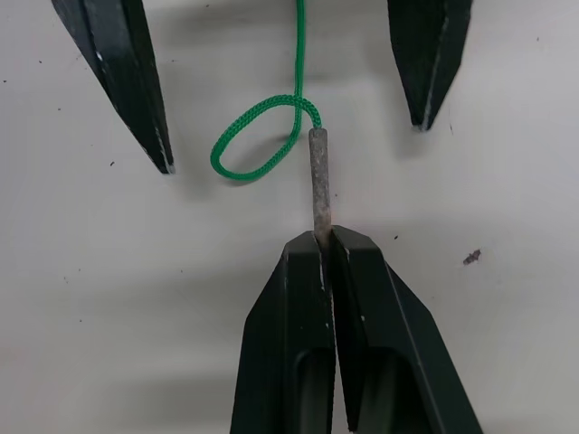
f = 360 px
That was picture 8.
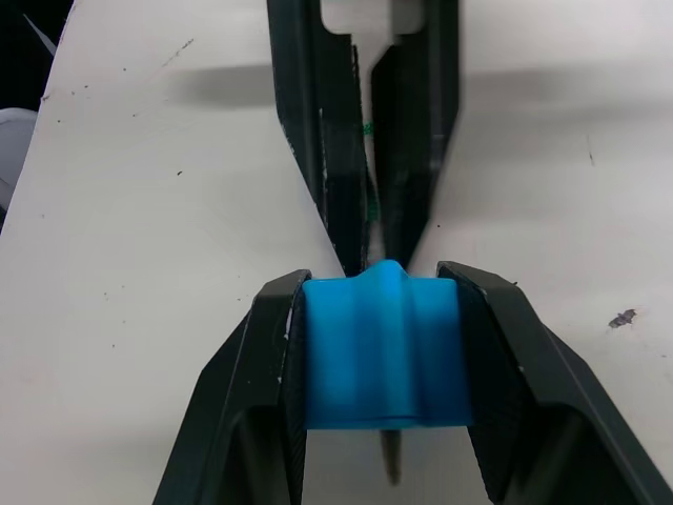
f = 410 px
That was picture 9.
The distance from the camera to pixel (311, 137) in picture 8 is 115 mm.
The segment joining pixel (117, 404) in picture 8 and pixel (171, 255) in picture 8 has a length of 47 mm.
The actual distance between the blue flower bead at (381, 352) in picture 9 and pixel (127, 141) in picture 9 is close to 101 mm.
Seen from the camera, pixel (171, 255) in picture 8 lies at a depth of 114 mm.
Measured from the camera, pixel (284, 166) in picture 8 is 119 mm away.
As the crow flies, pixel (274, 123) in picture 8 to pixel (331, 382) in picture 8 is 86 mm.
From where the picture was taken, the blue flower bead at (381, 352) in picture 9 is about 73 mm away.
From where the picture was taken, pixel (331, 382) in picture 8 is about 61 mm away.
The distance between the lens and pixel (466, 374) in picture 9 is 75 mm.
